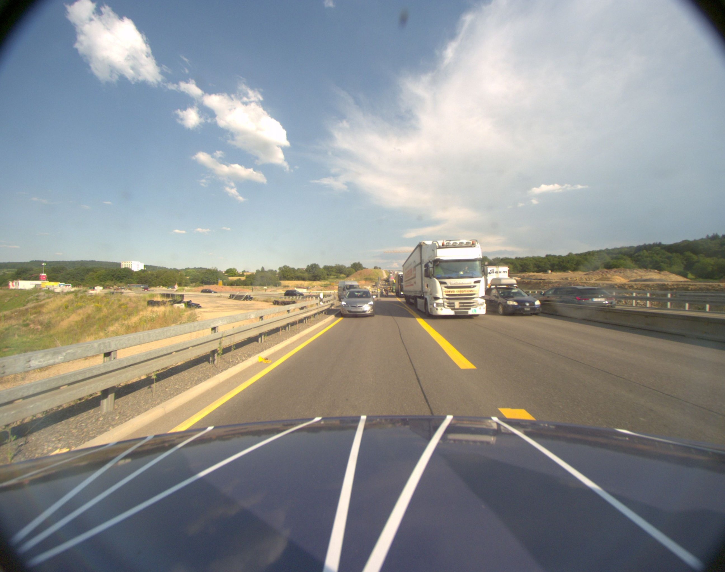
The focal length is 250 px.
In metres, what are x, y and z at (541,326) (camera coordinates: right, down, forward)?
(6.83, 1.47, 9.79)

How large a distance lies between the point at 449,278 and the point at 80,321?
6193 centimetres

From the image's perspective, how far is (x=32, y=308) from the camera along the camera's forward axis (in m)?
57.1

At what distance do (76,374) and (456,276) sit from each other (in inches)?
474

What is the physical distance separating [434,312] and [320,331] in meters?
5.40

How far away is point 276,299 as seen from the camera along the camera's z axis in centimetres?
4668

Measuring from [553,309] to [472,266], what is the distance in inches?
178

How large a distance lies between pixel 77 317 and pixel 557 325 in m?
68.6

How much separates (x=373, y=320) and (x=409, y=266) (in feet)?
32.0

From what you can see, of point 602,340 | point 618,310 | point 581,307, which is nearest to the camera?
point 602,340

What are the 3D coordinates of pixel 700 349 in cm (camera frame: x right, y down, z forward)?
(825, 148, 624)

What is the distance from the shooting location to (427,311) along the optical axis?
12957 millimetres

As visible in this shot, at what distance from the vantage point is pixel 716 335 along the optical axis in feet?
20.8

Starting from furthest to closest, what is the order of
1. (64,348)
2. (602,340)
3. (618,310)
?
(64,348)
(618,310)
(602,340)

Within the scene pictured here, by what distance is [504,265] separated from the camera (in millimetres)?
29104

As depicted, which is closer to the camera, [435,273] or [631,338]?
[631,338]

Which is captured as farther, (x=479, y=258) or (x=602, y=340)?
(x=479, y=258)

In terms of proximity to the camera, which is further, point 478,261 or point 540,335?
point 478,261

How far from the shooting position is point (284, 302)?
3943 cm

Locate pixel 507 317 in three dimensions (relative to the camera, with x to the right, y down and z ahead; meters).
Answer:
(7.25, 1.43, 12.86)

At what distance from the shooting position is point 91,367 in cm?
302

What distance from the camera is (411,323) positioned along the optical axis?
11.3m

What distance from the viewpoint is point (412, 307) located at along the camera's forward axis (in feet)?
66.7
